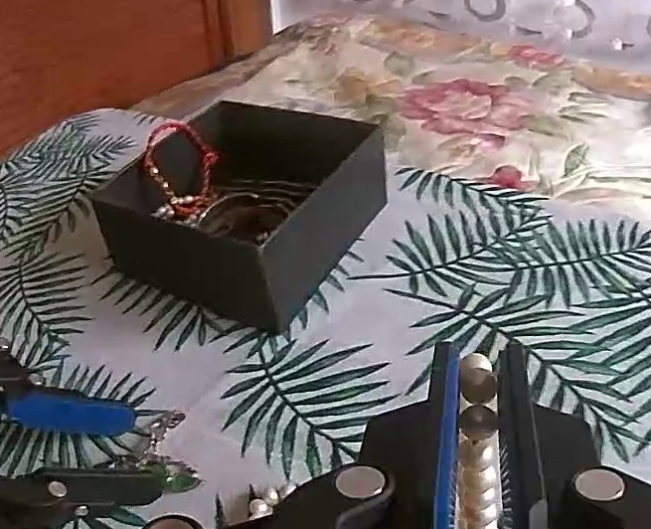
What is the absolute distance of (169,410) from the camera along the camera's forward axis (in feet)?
0.923

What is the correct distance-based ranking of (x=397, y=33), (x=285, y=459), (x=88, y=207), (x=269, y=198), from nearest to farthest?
(x=285, y=459), (x=269, y=198), (x=88, y=207), (x=397, y=33)

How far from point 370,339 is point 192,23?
128.3 cm

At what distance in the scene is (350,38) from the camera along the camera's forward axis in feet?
4.613

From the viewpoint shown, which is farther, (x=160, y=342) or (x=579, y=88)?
(x=579, y=88)

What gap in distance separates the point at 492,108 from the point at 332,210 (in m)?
0.903

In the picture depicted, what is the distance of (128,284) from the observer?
35.9 centimetres

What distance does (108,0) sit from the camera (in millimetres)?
1137

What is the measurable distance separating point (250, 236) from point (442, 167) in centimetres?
65.6

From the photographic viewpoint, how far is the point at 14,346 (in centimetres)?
32.8

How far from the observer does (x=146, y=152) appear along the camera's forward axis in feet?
1.188

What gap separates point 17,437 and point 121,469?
0.286 feet

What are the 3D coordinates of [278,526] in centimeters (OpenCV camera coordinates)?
(-0.8, 3.5, 7.8)

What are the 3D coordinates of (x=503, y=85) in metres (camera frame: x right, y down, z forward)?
(0.369, -0.381, 1.218)

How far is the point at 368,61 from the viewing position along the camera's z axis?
1328 millimetres

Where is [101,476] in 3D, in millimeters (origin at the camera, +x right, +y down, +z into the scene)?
(-91, 82, 220)

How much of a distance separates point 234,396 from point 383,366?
7.2 centimetres

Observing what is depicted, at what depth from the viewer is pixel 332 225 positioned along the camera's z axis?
329mm

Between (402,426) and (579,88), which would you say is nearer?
(402,426)

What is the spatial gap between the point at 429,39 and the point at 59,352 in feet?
4.261

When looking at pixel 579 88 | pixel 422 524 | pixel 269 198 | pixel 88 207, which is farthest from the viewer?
pixel 579 88

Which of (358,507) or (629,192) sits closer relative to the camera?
(358,507)

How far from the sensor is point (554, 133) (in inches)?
40.52
